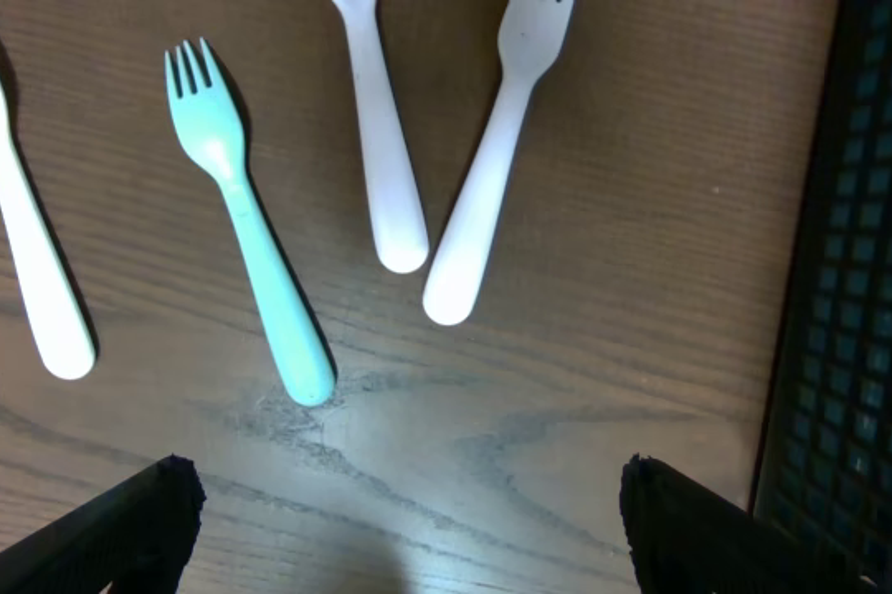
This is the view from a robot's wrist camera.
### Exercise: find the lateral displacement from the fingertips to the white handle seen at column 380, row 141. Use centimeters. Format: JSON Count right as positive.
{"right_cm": -1.0}

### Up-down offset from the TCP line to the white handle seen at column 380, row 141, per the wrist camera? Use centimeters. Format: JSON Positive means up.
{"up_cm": 3.4}

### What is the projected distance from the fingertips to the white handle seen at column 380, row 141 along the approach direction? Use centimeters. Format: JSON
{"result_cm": 15.1}

